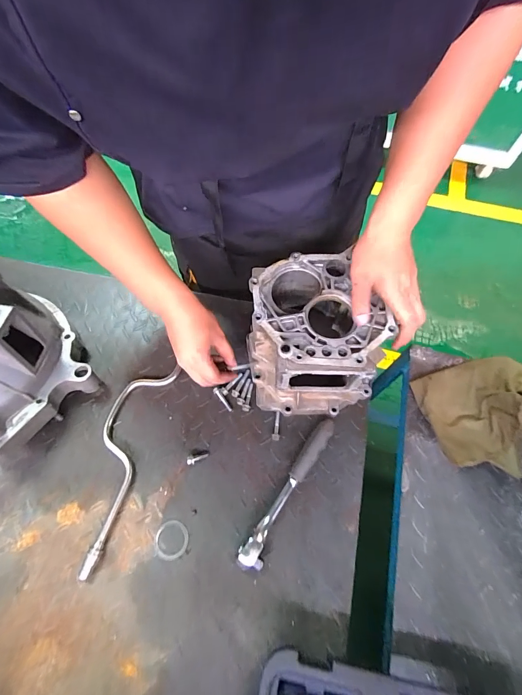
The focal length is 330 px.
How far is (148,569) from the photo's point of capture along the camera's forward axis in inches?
18.64

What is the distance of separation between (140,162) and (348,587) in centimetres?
57.5

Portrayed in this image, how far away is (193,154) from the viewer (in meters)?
0.278

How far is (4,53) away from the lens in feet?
0.652

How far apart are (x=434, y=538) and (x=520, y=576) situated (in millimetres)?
125

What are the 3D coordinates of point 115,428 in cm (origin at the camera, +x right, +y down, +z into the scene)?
(-24.6, 13.7, 55.1)

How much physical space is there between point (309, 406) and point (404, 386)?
18.2 cm

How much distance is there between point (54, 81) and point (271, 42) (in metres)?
0.146

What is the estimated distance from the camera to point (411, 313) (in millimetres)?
409

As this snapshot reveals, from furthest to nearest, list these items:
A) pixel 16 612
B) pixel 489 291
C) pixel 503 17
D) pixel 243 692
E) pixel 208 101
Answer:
pixel 489 291 → pixel 16 612 → pixel 243 692 → pixel 503 17 → pixel 208 101

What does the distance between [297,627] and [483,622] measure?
25.6 cm

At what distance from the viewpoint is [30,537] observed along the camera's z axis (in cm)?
49.7

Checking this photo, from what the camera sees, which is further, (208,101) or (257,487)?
(257,487)

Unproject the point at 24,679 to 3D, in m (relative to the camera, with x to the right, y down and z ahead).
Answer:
(-0.312, 0.439, 0.432)

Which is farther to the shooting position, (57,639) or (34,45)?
(57,639)

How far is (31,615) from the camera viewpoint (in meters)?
0.456

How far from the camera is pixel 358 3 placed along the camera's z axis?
0.214m

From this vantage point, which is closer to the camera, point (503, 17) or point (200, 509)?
point (503, 17)

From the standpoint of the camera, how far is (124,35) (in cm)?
19.4

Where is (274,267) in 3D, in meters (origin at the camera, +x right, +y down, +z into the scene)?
(0.018, -0.113, 0.458)

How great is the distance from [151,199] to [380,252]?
0.326 metres

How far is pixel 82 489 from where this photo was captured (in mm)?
515

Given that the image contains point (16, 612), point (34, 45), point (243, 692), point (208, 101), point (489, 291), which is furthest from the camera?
point (489, 291)
